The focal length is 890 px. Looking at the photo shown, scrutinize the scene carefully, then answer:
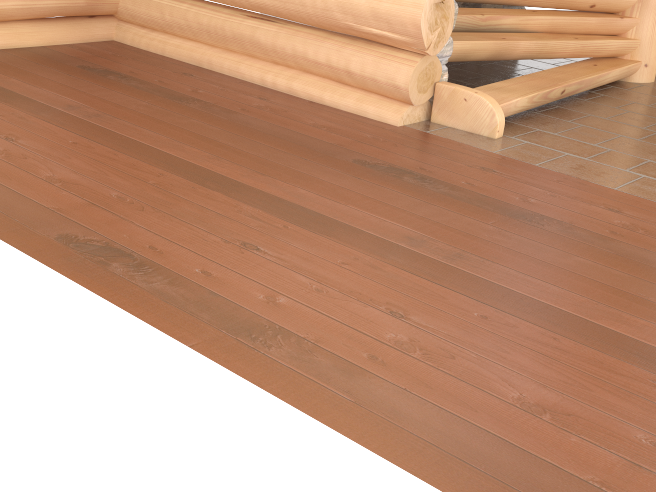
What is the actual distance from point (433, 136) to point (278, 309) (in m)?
2.79

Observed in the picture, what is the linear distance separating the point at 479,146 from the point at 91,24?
370 cm

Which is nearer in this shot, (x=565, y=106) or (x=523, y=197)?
(x=523, y=197)

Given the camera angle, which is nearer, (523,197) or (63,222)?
(63,222)

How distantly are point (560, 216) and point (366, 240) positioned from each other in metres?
1.17

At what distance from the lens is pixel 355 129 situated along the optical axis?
18.9 feet

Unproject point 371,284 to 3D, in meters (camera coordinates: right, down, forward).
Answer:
(0.18, 0.16, 3.57)

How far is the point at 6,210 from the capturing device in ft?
13.0

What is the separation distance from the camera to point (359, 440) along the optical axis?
2559 mm

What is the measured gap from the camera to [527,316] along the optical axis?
11.2 feet

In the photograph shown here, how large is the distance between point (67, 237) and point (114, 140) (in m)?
1.43

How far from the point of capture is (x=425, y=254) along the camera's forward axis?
3915 mm

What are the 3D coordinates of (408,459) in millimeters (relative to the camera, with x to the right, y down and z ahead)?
(229, 608, 2493)

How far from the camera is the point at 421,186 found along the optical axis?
4799 mm

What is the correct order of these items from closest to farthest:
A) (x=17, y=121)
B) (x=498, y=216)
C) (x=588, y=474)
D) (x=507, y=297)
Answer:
(x=588, y=474)
(x=507, y=297)
(x=498, y=216)
(x=17, y=121)

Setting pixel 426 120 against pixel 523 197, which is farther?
pixel 426 120

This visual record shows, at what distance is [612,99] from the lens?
7409 millimetres

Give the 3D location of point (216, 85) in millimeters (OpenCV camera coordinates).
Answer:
(-806, -1159, 6517)

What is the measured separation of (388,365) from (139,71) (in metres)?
4.39

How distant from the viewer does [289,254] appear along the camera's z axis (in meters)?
3.78

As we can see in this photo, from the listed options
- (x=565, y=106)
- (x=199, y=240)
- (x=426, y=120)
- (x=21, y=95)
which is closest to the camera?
(x=199, y=240)

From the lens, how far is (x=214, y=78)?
672 centimetres

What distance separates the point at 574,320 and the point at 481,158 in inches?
84.4
